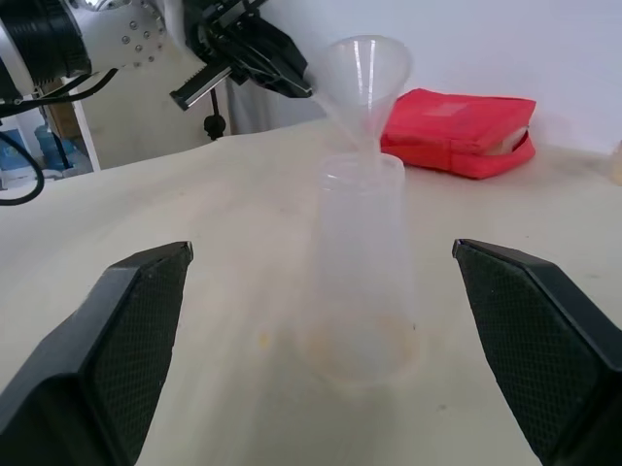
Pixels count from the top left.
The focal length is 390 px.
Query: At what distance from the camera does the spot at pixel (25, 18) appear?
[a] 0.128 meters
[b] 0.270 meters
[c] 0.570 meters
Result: [b] 0.270 meters
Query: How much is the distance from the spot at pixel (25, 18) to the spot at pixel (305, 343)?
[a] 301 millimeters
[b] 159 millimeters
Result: [a] 301 millimeters
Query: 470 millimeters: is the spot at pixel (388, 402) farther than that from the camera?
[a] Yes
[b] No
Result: [b] No
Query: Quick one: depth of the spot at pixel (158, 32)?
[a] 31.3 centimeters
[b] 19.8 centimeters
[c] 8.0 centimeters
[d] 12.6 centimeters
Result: [a] 31.3 centimeters
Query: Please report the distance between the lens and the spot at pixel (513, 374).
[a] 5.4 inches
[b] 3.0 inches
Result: [b] 3.0 inches
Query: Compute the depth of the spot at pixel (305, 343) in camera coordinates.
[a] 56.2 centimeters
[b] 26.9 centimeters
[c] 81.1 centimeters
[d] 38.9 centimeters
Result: [b] 26.9 centimeters
